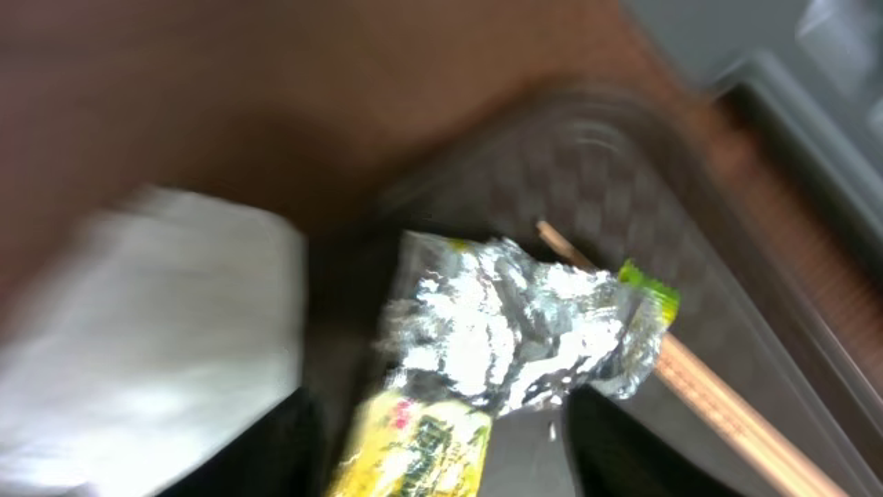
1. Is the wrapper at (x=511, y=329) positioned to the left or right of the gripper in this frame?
Right
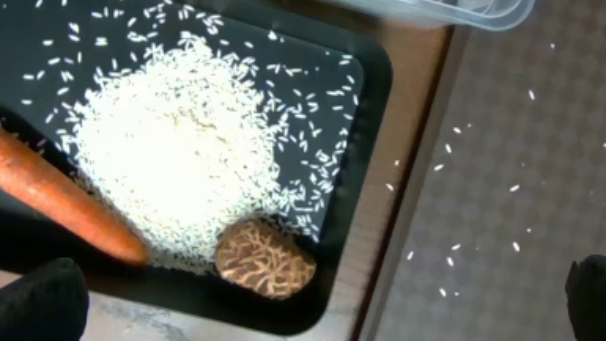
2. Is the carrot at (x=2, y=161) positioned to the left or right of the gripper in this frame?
Left
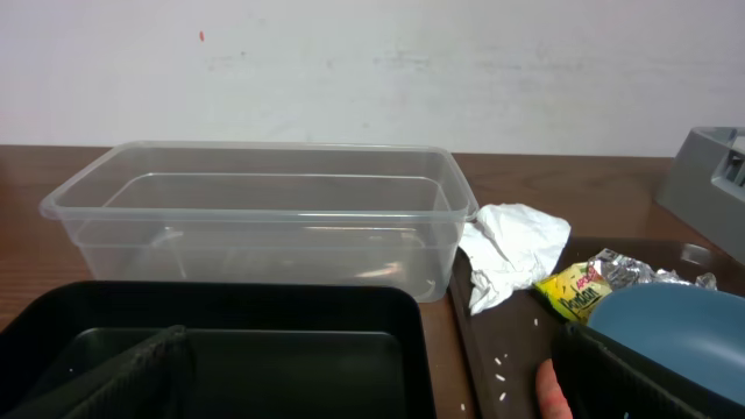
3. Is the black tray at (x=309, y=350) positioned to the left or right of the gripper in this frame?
Left
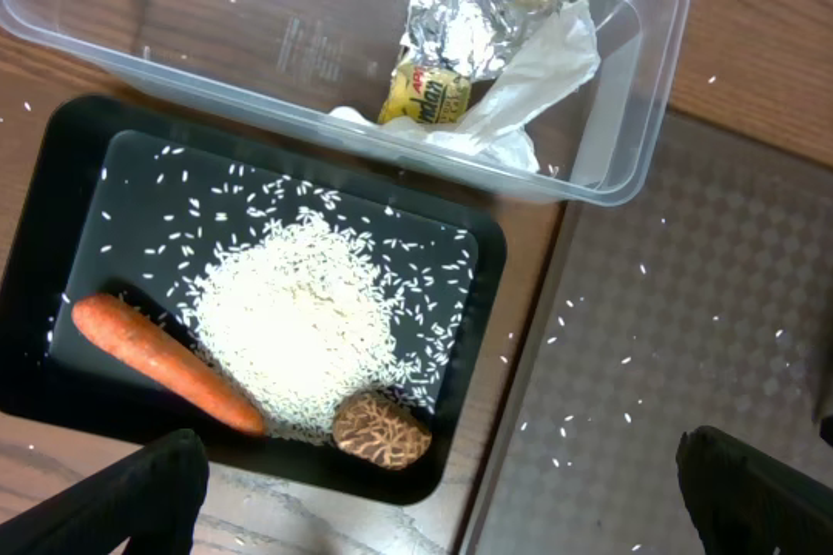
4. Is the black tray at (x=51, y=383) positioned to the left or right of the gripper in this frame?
Left
